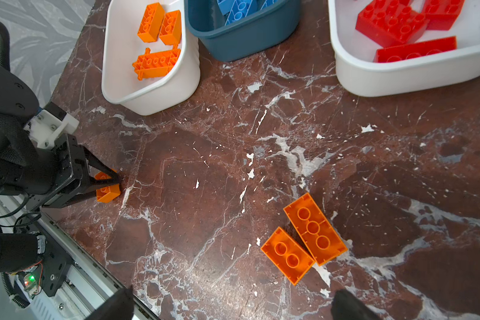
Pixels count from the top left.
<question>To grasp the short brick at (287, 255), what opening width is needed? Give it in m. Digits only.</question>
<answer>0.032</answer>
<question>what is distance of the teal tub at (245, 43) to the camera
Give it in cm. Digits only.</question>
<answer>28.5</answer>
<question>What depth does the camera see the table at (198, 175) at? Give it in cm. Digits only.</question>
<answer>30.5</answer>
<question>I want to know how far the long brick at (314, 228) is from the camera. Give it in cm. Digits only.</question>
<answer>21.4</answer>
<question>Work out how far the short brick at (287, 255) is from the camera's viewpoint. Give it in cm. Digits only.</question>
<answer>21.5</answer>
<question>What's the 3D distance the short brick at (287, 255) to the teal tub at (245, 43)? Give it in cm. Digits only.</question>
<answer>26.6</answer>
